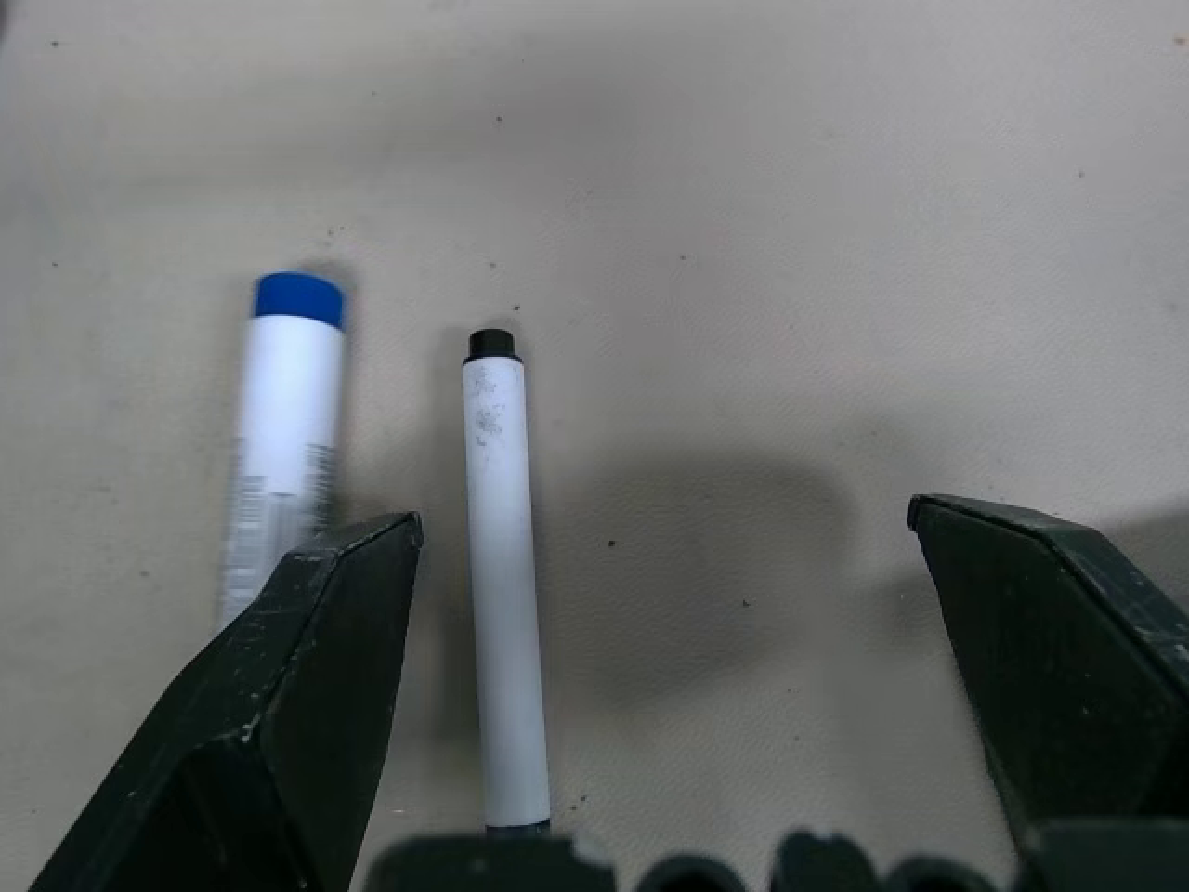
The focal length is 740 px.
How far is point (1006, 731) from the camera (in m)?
0.080
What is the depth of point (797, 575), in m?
0.107
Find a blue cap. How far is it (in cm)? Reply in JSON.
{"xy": [307, 296], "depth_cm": 10.7}
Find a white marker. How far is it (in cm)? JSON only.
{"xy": [502, 571], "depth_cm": 10.0}
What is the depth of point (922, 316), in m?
0.118
